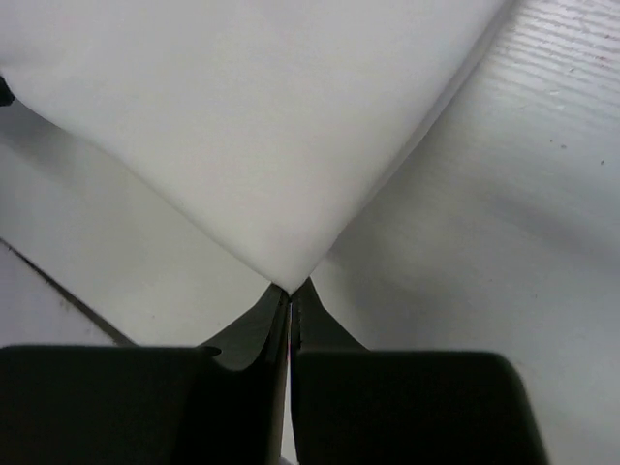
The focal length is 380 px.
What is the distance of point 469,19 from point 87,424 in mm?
161

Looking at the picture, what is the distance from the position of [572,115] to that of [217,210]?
5.56 inches

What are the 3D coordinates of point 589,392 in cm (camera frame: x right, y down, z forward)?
(12.0, 6.7, 16.1)

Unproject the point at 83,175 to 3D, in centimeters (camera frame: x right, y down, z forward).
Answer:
(-15.8, -4.4, 26.2)

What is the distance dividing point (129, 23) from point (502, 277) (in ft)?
0.695

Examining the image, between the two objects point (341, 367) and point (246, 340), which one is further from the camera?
point (246, 340)

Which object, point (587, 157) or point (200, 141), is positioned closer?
point (587, 157)

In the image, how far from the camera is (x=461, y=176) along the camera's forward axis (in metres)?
0.159

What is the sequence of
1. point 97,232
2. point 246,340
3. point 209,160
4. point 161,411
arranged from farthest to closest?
point 97,232 → point 209,160 → point 246,340 → point 161,411

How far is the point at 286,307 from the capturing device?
10.9 cm

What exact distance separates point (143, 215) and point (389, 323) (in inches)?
6.67

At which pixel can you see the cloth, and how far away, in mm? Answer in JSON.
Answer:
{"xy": [262, 126], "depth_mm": 161}

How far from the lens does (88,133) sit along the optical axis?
0.608 feet

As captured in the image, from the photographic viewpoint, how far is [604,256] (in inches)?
5.71

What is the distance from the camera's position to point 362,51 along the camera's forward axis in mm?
148

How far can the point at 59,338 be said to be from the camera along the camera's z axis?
33.3cm

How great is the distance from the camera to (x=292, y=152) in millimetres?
157

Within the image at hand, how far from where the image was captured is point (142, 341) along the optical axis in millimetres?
289
